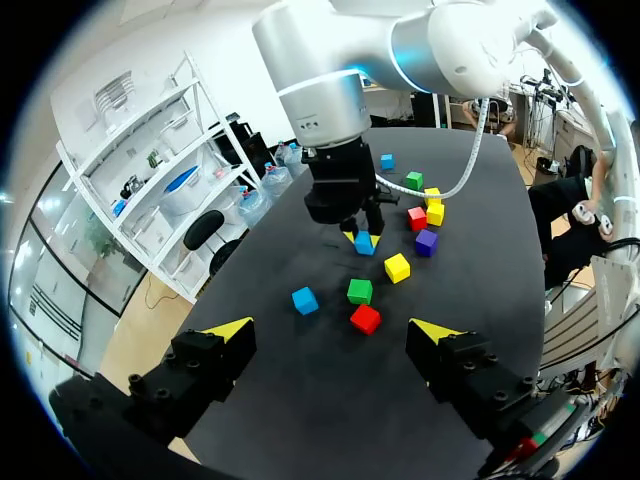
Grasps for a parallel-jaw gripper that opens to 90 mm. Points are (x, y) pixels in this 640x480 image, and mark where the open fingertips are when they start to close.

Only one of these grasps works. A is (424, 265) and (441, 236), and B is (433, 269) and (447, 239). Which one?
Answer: A

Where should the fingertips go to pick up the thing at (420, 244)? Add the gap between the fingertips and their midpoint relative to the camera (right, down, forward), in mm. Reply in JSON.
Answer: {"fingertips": [[413, 241], [440, 252]], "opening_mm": 54, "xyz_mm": [168, 4, 340]}

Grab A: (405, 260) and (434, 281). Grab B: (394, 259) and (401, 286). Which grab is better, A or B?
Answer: B

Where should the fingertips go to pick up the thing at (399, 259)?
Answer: [[383, 279], [411, 265]]

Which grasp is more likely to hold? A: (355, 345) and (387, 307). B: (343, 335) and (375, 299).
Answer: A

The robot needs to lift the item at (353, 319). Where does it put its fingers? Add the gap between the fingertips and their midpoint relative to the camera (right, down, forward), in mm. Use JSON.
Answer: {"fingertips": [[352, 337], [382, 308]], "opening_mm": 62, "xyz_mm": [56, 114, 289]}

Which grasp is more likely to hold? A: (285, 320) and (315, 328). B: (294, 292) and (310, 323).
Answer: B

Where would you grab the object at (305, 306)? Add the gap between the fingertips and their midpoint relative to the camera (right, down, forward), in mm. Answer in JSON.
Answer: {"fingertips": [[294, 310], [321, 296]], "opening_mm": 53, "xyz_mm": [-36, 98, 343]}

